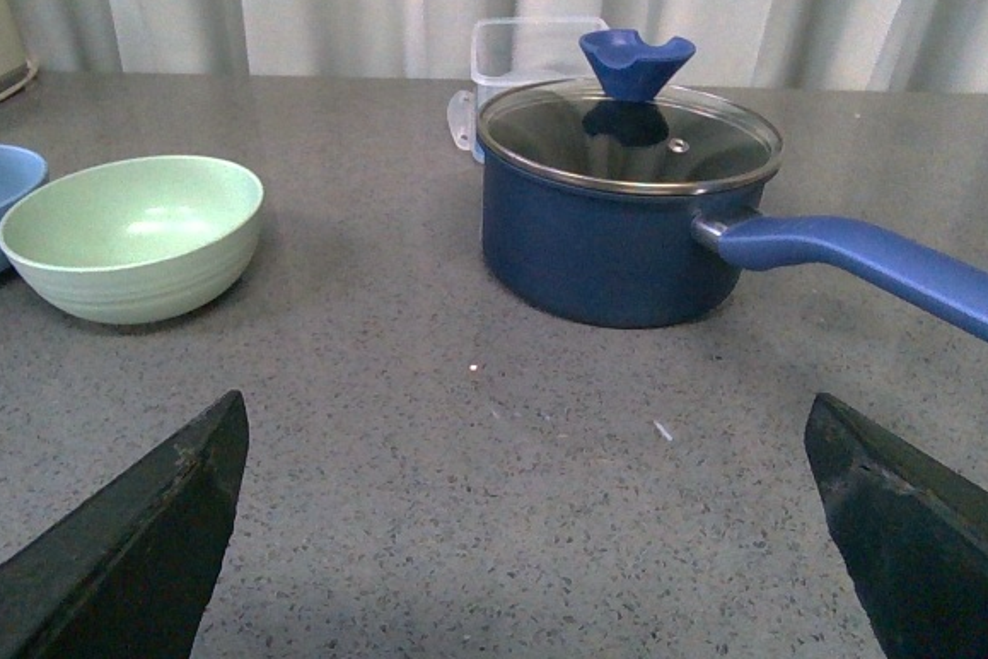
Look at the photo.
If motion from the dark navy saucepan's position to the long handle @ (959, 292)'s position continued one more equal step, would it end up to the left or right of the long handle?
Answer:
Right
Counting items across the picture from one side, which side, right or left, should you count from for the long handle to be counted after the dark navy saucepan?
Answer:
Left
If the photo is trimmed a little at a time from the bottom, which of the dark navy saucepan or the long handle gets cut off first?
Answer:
The long handle
